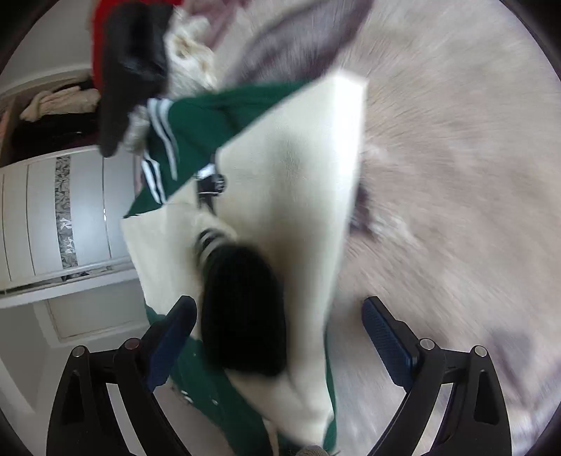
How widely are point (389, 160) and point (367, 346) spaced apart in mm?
103

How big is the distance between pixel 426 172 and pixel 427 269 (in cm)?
4.4

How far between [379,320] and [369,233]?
0.04 meters

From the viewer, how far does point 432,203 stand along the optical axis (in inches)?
3.06

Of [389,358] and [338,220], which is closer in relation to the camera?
[389,358]

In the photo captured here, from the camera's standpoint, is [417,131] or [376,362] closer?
[417,131]

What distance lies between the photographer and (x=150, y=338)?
6.9 centimetres

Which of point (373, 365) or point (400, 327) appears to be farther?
point (373, 365)

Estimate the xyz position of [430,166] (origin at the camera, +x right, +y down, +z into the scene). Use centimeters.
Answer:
(6.5, -3.0, 7.5)

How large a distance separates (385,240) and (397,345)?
5.0cm

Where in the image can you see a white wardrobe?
(63,218)

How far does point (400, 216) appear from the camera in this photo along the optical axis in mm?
90

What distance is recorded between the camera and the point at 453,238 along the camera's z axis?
7.2 cm

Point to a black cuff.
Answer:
(242, 312)

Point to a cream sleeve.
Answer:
(298,196)

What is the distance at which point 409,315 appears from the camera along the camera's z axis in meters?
0.09

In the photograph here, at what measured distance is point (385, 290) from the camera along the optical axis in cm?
10.0

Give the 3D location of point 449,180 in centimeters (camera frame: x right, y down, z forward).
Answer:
(7.2, -2.3, 7.0)

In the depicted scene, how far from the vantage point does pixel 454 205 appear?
0.07 metres

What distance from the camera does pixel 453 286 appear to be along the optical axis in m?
0.07
